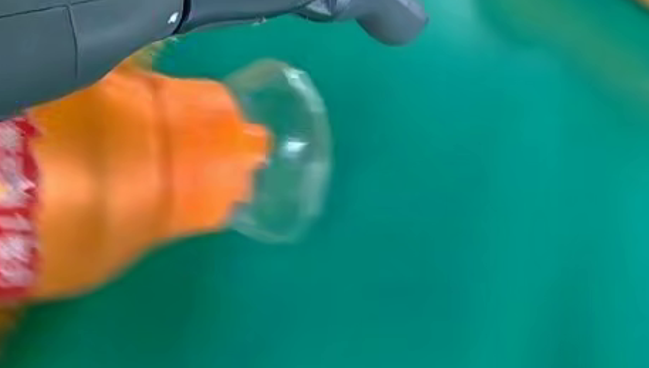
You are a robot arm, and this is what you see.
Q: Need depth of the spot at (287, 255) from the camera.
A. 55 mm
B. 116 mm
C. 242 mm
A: C
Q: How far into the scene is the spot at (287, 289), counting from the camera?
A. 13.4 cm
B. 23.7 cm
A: B
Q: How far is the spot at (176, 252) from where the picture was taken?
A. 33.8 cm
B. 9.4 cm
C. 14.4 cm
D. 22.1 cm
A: D
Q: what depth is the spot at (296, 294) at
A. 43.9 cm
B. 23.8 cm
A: B
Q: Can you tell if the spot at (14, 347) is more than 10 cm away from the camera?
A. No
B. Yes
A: B
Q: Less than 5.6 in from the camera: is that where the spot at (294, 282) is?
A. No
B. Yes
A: A
